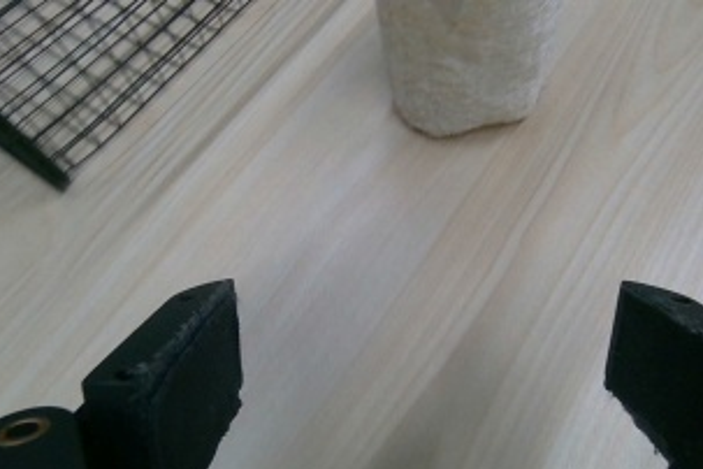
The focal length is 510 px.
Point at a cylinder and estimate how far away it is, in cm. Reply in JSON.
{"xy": [465, 59], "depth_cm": 16.3}
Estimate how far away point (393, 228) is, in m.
0.191
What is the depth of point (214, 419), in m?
0.083
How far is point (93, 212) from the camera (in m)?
0.201
